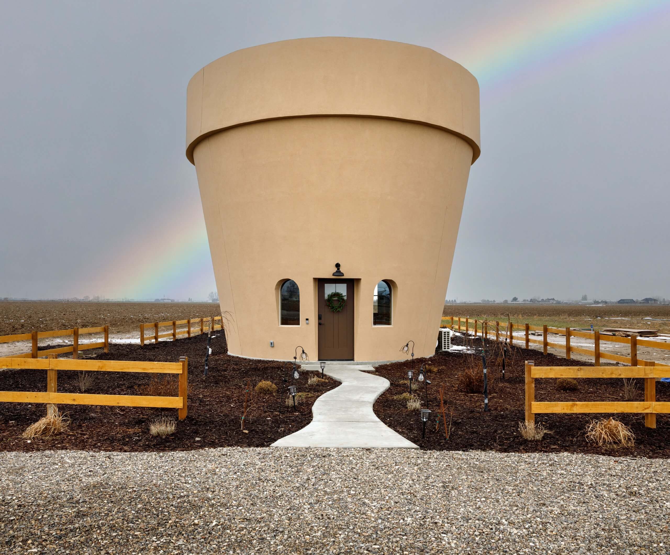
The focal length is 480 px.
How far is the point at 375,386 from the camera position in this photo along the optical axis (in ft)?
31.8

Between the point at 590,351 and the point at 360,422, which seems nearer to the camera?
the point at 360,422

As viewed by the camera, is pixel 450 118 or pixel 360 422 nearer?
pixel 360 422

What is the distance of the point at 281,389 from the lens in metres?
9.41

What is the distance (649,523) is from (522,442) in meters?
2.25

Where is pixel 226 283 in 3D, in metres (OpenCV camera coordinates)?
(-3.17, 0.18, 13.94)

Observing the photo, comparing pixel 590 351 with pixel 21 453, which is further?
pixel 590 351

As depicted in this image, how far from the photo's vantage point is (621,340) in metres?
11.5

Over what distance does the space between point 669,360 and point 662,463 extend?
13.0 meters

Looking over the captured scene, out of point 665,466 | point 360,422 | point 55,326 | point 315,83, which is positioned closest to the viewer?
point 665,466

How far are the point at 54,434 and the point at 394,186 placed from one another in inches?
367

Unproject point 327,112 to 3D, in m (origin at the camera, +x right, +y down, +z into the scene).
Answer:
(-0.19, -4.17, 12.06)

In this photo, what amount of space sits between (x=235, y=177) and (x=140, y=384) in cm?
609

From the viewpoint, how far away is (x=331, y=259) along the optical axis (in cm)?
1245

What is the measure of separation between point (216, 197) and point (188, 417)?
807 cm

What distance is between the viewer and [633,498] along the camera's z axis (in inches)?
169

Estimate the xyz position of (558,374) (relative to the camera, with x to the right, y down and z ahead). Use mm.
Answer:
(2968, 1282, 6324)

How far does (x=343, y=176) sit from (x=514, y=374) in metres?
6.69

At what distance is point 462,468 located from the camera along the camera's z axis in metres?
5.08

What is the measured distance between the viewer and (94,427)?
6.80m

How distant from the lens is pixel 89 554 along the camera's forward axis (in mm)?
3373

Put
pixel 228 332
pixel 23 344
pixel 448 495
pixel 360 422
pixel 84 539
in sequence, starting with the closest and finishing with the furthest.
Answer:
1. pixel 84 539
2. pixel 448 495
3. pixel 360 422
4. pixel 228 332
5. pixel 23 344

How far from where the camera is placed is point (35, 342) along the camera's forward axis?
1161 cm
